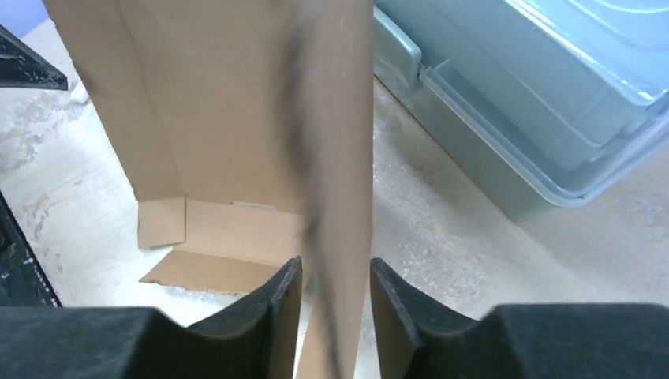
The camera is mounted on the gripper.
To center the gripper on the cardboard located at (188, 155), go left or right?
Left

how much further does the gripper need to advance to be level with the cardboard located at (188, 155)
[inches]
7.5 inches

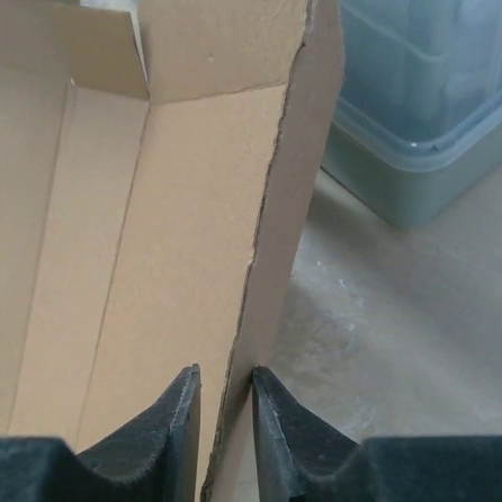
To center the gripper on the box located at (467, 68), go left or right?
Right

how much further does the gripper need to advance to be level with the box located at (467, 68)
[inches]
4.6 inches

